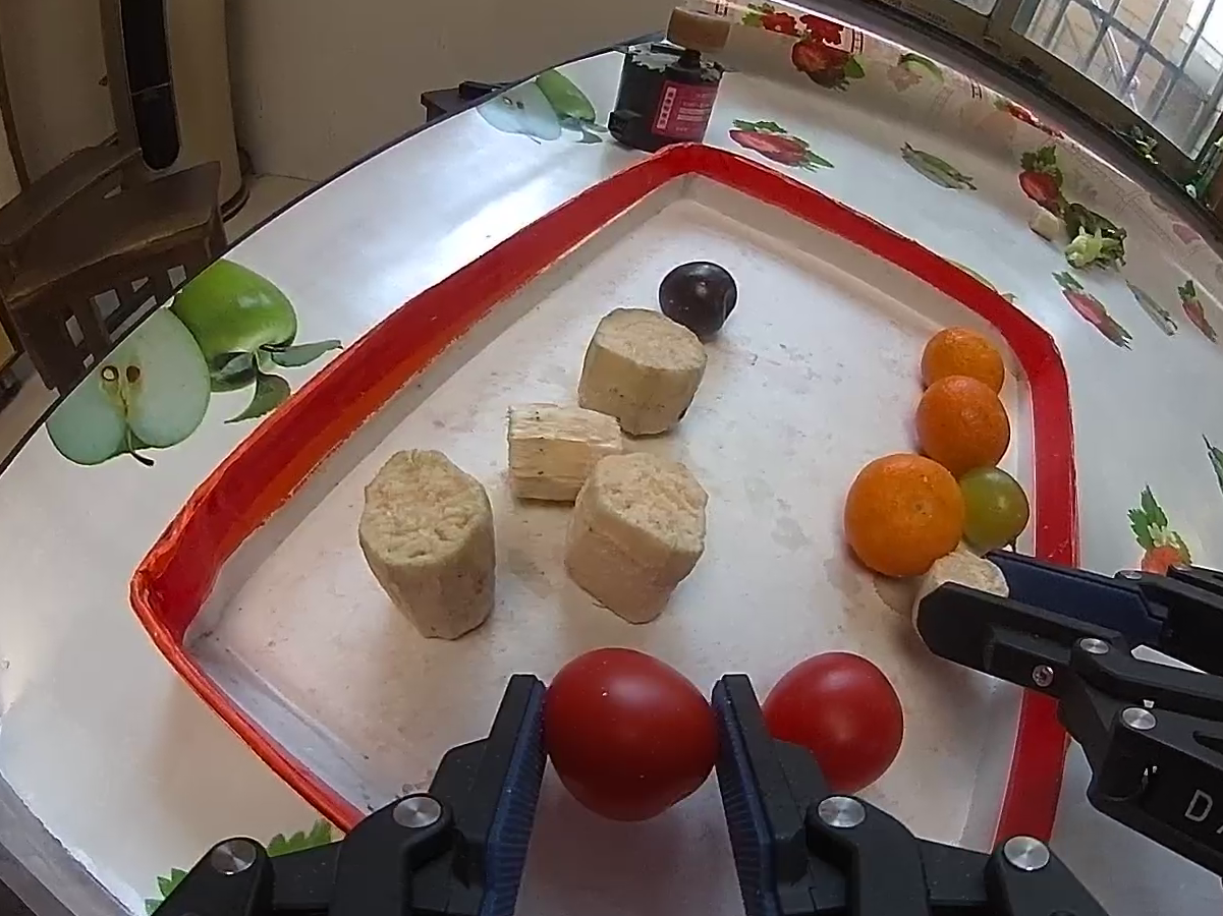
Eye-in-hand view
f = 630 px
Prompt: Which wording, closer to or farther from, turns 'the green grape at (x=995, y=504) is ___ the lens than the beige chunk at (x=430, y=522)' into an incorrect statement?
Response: closer to

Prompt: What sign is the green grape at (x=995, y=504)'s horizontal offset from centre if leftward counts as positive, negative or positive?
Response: negative

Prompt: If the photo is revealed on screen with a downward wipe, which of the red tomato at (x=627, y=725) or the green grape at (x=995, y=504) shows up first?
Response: the green grape

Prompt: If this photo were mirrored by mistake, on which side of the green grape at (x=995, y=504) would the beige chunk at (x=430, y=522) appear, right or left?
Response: right

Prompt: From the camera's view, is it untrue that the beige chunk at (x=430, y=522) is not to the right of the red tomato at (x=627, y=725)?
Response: no

